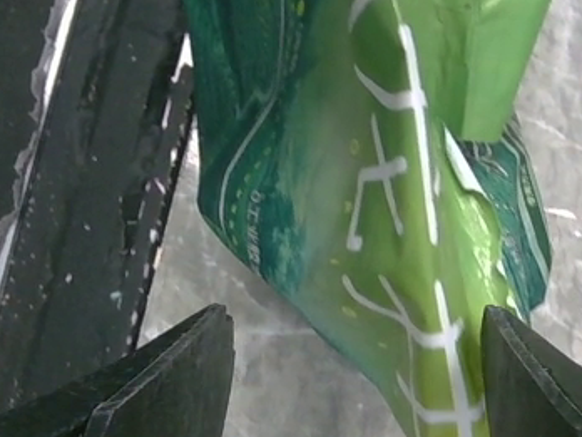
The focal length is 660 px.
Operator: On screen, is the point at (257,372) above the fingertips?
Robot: no
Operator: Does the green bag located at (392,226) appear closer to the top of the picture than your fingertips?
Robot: yes
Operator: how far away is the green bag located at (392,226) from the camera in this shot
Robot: 13.7 centimeters
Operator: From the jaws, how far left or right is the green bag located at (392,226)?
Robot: right 0.8 centimeters
